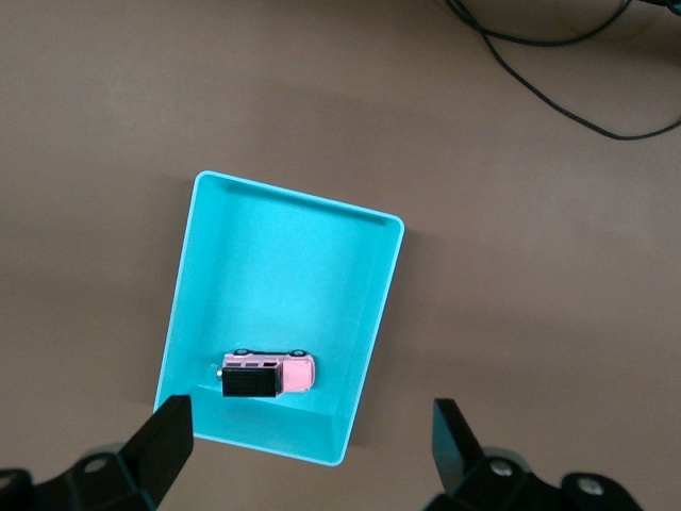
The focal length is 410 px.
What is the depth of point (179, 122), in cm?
54.6
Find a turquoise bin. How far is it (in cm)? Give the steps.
Position in the image: (287, 270)
Opposite edges: (242, 445), (302, 194)
Size in pixels = √((302 - 242)² + (445 - 194)²) = 258 px
Actual size ≈ 32.5 cm
Depth = focal length × actual size / size in pixels = 410 × 32.5 / 258 = 51.6 cm
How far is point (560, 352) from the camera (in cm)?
59.8
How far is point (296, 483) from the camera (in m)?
0.620
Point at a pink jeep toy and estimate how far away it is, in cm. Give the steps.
Position in the image: (249, 373)
Opposite edges: (217, 372), (314, 372)
Size in pixels = 314 - 217 = 97 px
Actual size ≈ 12.8 cm
Depth = focal length × actual size / size in pixels = 410 × 12.8 / 97 = 54.1 cm
